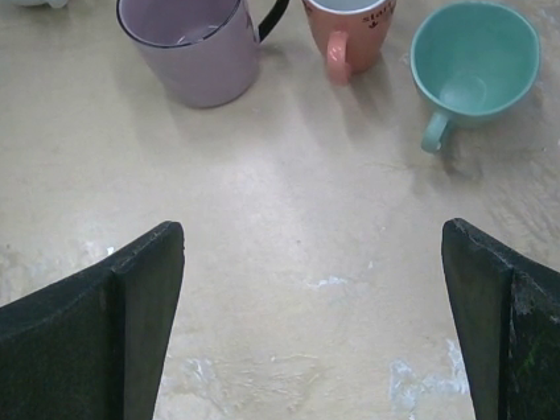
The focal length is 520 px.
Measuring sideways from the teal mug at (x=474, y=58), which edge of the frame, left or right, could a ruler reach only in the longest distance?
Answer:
left
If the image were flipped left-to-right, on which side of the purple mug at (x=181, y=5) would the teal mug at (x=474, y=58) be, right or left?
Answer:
left
